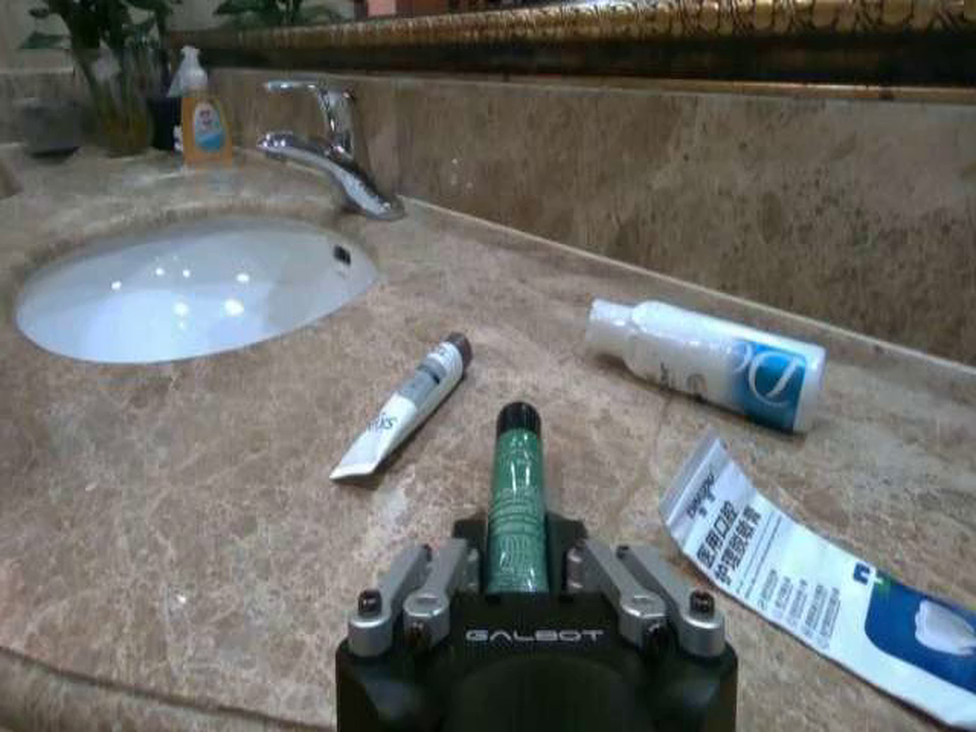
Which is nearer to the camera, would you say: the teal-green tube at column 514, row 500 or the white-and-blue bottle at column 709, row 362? the teal-green tube
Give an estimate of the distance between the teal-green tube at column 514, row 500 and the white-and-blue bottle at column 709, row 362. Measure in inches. approximately 5.9 in
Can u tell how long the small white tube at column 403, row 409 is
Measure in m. approximately 0.110 m
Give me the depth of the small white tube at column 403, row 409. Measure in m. approximately 0.282 m
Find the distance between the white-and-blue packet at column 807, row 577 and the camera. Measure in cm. approximately 20.5 cm
